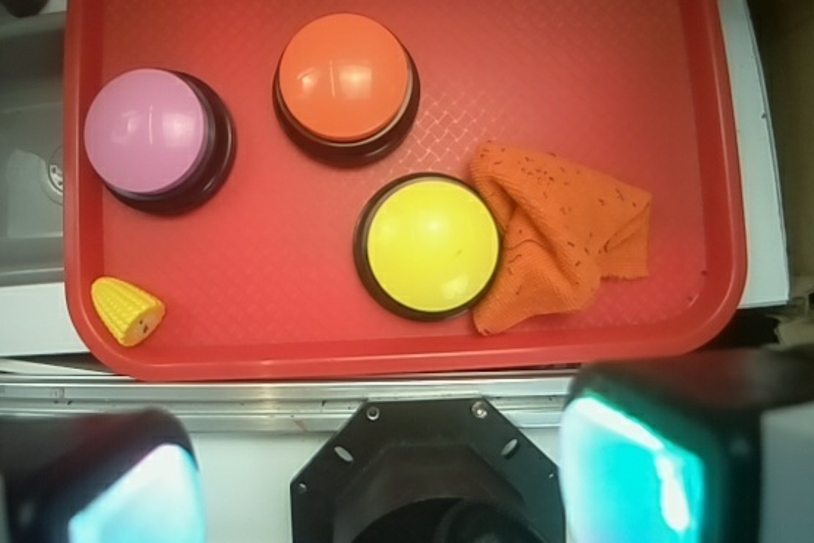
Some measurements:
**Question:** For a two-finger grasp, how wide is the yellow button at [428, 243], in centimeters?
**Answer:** 8.2 cm

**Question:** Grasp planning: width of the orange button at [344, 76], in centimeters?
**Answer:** 7.8 cm

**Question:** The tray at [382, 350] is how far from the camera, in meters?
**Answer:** 0.284 m

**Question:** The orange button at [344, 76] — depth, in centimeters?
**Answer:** 26.7 cm

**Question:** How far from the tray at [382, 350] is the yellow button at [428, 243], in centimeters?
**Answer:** 6.9 cm

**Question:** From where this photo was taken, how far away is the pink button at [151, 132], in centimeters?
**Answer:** 26.1 cm

